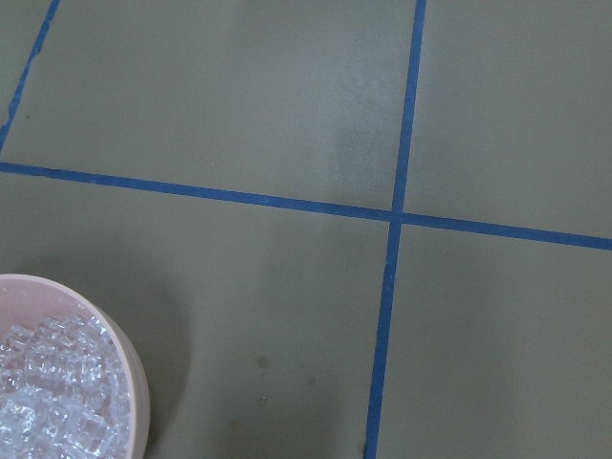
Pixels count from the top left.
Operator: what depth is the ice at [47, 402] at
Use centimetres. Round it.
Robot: 33 centimetres or so.
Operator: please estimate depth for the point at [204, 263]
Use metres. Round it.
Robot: Roughly 0.40 metres.
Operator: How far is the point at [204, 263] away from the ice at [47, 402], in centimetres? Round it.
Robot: Around 16 centimetres, point to point.
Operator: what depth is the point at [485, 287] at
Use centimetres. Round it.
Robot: I'd estimate 38 centimetres.
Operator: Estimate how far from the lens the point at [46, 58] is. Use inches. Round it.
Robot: Approximately 19 inches.
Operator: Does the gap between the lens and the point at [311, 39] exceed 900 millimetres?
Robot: no
